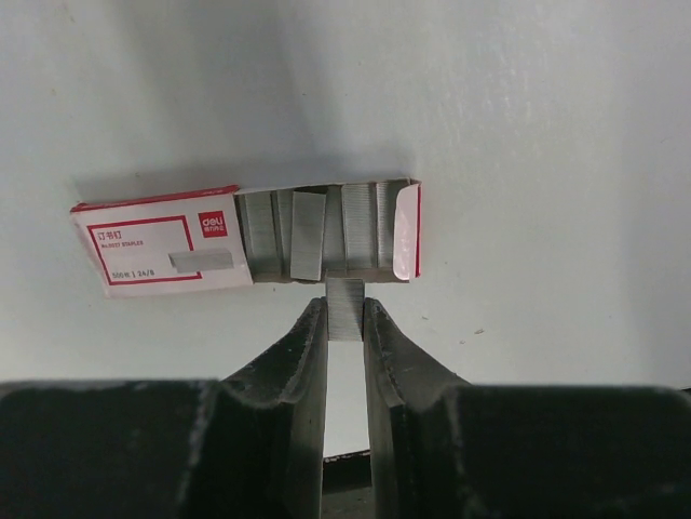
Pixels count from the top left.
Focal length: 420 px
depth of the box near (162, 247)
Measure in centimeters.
16.8 centimeters.
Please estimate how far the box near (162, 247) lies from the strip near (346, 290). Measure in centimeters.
7.8 centimeters.
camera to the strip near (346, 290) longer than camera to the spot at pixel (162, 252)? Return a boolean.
False
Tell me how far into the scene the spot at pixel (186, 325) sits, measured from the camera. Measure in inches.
7.7 inches.
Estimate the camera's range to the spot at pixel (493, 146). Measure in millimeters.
155 millimeters.
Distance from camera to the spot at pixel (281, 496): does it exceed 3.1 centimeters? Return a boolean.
True
